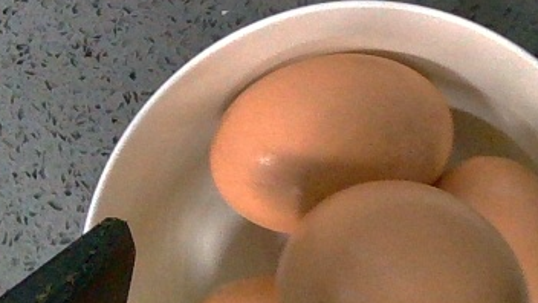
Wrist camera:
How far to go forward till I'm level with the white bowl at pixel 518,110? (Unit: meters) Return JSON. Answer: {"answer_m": 0.042}
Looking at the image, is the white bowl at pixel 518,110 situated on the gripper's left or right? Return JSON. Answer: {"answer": "right"}
